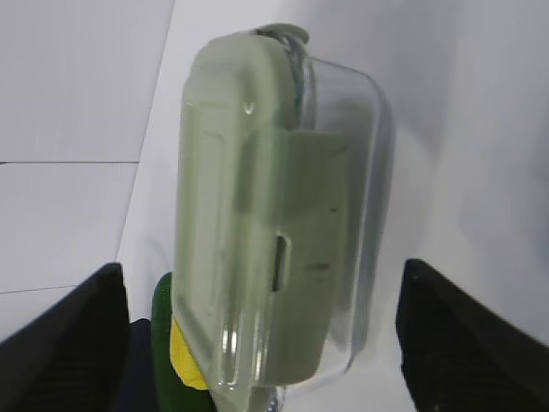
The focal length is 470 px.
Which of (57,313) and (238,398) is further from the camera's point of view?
(238,398)

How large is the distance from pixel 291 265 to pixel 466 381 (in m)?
0.078

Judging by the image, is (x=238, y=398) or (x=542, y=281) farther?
(x=238, y=398)

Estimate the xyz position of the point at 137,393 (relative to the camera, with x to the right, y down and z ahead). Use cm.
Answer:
(-13.6, 18.5, 47.8)

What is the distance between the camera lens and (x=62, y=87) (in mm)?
525

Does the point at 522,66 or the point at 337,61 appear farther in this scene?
the point at 337,61

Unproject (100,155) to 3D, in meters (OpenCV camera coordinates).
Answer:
(-0.234, -0.068, 0.633)

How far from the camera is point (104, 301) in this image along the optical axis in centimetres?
10.0

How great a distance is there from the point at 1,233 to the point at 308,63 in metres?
0.710

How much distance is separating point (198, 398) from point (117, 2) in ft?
1.218

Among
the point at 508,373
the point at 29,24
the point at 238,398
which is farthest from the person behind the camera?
the point at 29,24

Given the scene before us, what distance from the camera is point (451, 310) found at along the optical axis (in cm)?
9.2

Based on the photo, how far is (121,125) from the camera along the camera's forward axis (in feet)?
1.956

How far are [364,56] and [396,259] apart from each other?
0.277 ft

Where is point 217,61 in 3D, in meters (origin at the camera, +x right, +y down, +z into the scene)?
(-0.022, -0.056, 0.182)

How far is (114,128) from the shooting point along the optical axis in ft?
1.961

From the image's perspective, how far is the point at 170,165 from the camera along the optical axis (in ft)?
1.657

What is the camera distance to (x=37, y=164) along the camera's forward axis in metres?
0.613

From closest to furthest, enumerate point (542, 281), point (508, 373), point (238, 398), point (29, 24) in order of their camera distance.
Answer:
point (508, 373) < point (542, 281) < point (238, 398) < point (29, 24)

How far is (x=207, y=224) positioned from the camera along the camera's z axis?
19.2 centimetres

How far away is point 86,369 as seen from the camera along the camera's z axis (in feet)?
0.306

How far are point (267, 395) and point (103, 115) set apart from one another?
490mm

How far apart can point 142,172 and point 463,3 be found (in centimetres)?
54.9
